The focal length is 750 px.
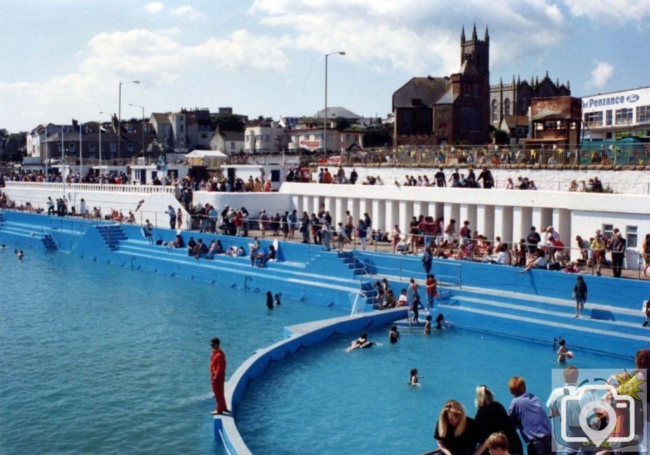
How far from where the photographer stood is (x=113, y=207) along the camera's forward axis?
5009 centimetres

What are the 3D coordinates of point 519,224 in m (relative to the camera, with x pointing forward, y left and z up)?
(28.59, -7.45, 0.10)

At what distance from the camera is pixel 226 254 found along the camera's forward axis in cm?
3525

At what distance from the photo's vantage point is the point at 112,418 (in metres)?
16.0

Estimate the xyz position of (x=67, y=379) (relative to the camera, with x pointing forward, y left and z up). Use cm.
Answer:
(1911, 658, -388)

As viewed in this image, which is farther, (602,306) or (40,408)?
(602,306)

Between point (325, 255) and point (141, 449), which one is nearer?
point (141, 449)

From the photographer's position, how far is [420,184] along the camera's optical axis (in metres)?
34.0

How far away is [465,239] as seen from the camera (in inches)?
1056

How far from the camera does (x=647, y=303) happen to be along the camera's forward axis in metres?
20.8

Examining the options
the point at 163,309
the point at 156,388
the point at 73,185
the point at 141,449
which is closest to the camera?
the point at 141,449

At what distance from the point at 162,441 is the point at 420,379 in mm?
6506

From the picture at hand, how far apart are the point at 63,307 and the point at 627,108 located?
1704 inches

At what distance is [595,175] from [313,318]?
12416 mm

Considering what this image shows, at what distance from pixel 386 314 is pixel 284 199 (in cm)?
1745

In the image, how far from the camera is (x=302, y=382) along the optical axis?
18266 mm

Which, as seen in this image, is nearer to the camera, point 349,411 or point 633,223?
point 349,411

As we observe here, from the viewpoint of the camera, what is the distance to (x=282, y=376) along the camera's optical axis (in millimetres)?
18672

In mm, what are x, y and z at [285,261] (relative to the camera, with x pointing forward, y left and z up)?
(32812, 1715, -1478)

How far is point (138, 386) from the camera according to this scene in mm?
18312

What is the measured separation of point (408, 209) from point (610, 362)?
47.9 ft

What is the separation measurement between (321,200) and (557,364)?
67.7 feet

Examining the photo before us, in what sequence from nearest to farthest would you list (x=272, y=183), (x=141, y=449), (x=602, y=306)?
(x=141, y=449) → (x=602, y=306) → (x=272, y=183)
